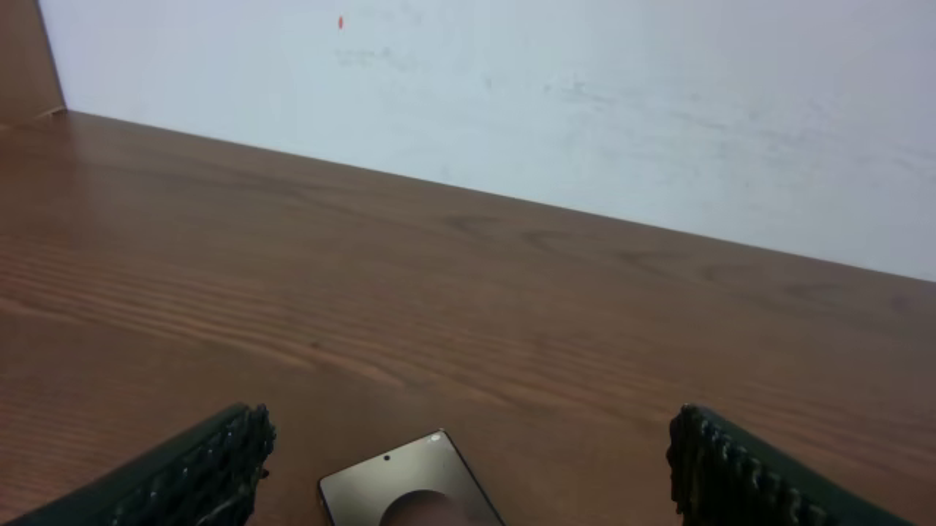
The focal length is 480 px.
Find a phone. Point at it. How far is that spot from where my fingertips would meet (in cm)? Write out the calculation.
Where the fingertips would meet: at (467, 431), depth ≈ 9.5 cm
Phone: at (407, 488), depth ≈ 24.5 cm
Forward = object depth − fingertip depth = 24.5 − 9.5 = 15.0 cm
Right of the fingertips ≈ -3.3 cm
Down from the fingertips ≈ 8.3 cm
Total distance = √(forward² + right² + down²) = √(15.0² + (-3.3)² + 8.3²) = 17.5 cm
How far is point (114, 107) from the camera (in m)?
0.591
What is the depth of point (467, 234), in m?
0.510
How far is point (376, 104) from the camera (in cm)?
57.2
